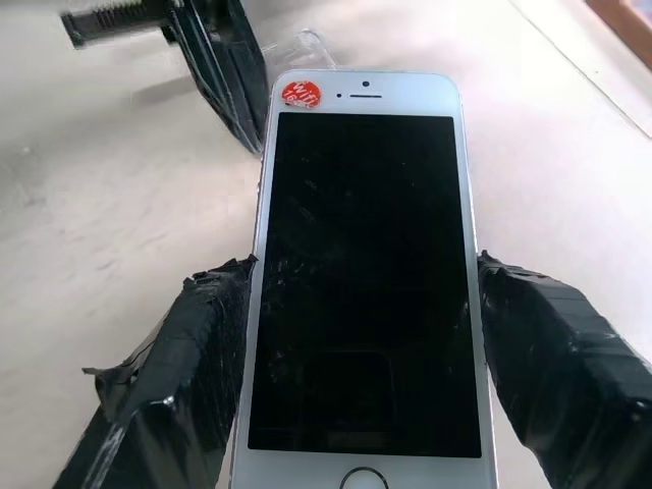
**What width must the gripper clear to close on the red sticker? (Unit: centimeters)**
1.2 cm.

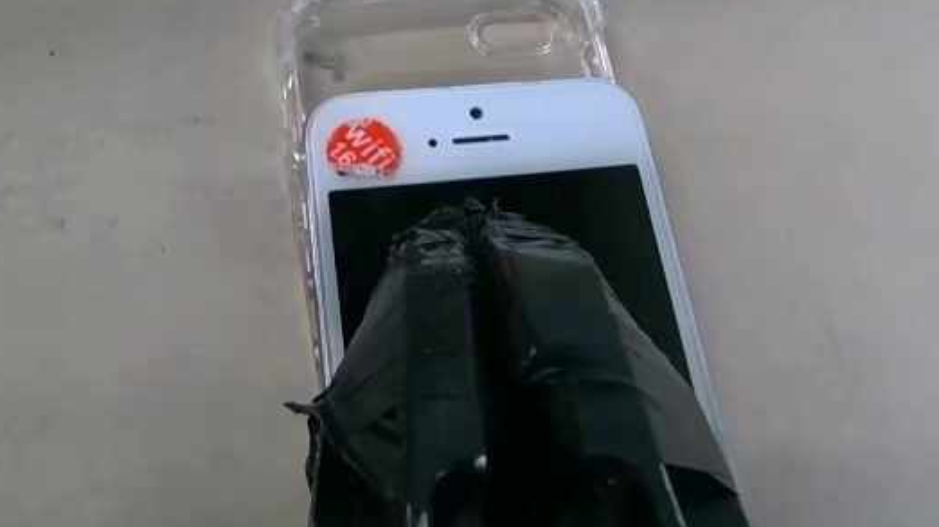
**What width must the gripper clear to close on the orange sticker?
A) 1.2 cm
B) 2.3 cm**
A) 1.2 cm

